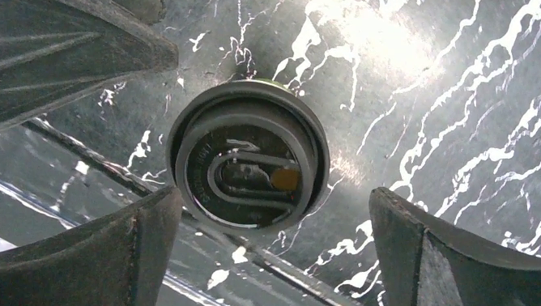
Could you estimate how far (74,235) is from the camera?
0.10 metres

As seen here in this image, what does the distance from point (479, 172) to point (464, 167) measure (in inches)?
0.57

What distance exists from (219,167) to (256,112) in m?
0.03

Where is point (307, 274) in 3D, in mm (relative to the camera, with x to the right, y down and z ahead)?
(37, 121, 350)

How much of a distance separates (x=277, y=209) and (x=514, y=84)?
0.763 ft

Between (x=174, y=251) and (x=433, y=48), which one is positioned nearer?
(x=433, y=48)

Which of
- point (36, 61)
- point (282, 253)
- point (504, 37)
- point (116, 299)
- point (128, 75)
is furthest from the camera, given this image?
point (282, 253)

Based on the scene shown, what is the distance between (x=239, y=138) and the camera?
0.560 feet

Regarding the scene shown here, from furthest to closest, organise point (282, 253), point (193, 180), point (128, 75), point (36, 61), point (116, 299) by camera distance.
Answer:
point (282, 253), point (193, 180), point (128, 75), point (36, 61), point (116, 299)

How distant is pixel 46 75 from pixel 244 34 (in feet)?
0.56

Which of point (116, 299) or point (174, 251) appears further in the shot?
point (174, 251)

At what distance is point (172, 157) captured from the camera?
186 mm

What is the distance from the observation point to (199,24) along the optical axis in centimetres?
27.3

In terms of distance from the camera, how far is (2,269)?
0.207ft

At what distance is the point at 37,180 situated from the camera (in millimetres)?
330

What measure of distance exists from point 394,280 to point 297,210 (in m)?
0.07

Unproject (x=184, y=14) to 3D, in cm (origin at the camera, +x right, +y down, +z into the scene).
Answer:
(-6.5, -10.5, 27.1)

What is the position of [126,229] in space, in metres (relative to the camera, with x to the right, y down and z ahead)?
(-0.042, 0.022, 0.105)

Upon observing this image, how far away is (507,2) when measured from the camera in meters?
0.25

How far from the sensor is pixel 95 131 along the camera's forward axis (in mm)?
308

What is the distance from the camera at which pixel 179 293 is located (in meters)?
0.36

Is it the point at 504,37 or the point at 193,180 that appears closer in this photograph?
the point at 193,180
